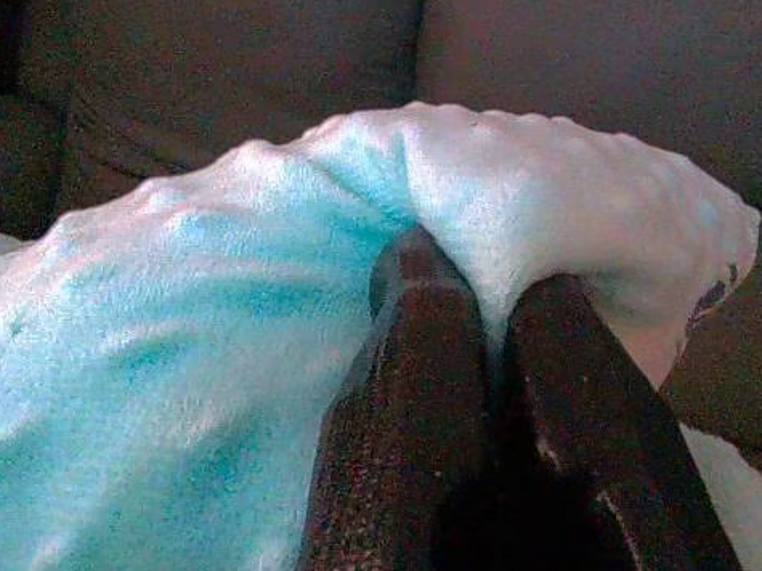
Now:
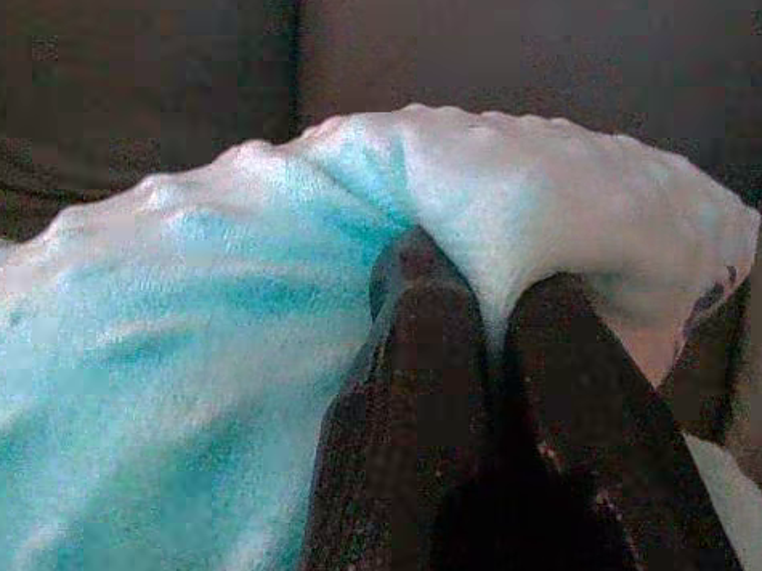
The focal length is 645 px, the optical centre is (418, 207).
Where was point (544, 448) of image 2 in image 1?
on the gripper
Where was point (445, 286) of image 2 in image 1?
on the gripper
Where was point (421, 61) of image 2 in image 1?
[538, 67]
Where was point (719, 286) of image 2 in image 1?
on the gripper
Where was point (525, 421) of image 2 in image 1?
on the gripper
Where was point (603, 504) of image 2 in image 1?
on the gripper
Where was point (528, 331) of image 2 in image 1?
on the gripper
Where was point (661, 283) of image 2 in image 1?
on the gripper
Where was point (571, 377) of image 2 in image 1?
on the gripper
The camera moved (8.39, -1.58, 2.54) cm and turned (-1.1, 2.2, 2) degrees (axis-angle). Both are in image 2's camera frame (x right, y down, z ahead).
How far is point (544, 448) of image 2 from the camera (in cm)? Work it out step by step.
Same point in image 1: it moves with the camera, so can't triangulate
Depth by eye ≈ 5.9 cm
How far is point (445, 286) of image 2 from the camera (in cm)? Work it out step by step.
Same point in image 1: it moves with the camera, so can't triangulate
Depth by eye ≈ 7.4 cm
